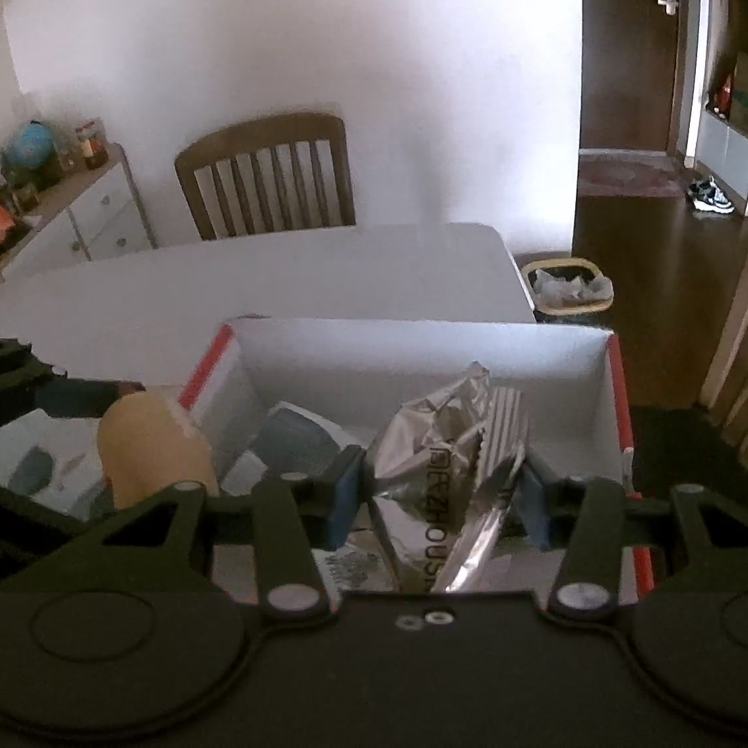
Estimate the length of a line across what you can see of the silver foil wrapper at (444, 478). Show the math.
True size ≈ 4.0 cm
Opposite edges: (368, 454), (508, 499)
Size in pixels = sqrt((508 - 368)^2 + (499 - 454)^2) = 147 px
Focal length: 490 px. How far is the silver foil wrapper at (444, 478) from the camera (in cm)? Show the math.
Distance = focal length * true size / size in pixels = 490 * 4.0 / 147 = 13.3 cm
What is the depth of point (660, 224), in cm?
215.7
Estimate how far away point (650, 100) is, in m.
2.56
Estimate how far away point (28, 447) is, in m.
0.39
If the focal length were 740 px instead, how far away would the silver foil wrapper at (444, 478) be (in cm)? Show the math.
Distance = focal length * true size / size in pixels = 740 * 4.0 / 147 = 20.1 cm
